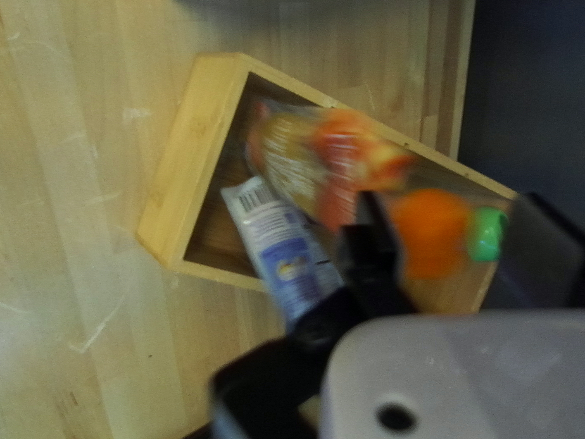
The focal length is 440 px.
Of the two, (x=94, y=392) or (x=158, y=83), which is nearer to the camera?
(x=158, y=83)

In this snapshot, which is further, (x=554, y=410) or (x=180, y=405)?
(x=180, y=405)

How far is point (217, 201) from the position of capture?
11.95 inches

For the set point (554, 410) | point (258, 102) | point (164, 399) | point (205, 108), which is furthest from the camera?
point (164, 399)

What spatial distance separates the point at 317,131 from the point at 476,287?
22.4cm

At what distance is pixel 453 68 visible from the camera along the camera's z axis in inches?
17.32

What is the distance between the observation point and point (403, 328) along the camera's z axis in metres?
0.079

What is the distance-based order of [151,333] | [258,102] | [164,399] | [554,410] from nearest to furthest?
[554,410]
[258,102]
[151,333]
[164,399]

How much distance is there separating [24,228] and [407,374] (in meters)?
0.240

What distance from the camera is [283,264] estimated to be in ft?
0.855

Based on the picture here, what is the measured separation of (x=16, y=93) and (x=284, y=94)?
0.145m

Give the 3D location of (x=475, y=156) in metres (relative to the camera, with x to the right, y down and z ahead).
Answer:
(0.266, -0.091, 0.641)

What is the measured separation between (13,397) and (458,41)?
47.1 cm

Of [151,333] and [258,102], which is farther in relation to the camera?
[151,333]

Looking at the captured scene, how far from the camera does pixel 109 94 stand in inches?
9.70

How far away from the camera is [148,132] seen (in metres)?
0.267

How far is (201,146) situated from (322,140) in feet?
0.241

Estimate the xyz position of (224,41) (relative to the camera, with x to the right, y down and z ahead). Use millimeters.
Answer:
(-45, -116, 280)

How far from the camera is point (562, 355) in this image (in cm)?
7.4

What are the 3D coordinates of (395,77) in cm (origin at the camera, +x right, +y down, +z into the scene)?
(9.2, -12.8, 39.1)

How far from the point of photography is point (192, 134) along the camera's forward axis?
10.02 inches

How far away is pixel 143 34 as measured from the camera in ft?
0.815

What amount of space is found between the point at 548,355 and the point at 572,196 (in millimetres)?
582
